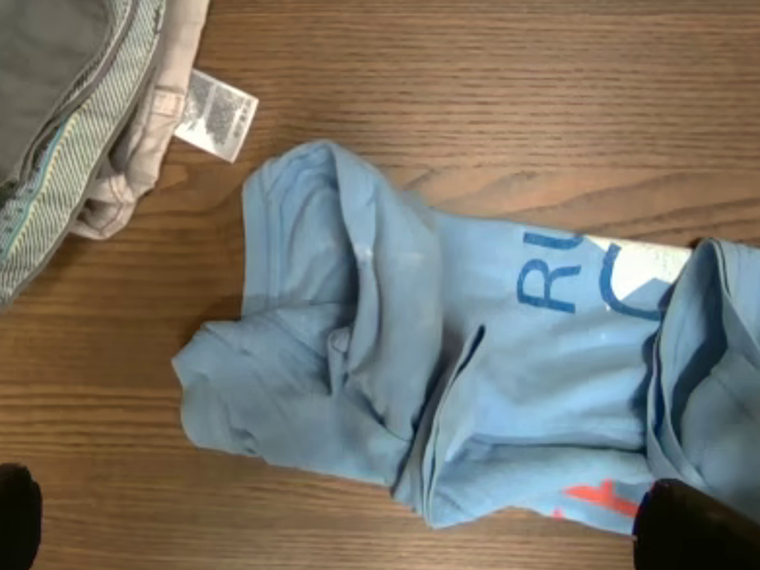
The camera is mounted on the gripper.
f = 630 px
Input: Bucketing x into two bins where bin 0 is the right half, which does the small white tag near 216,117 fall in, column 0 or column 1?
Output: Column 1.
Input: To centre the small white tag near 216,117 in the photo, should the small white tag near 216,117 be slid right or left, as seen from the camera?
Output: Right.
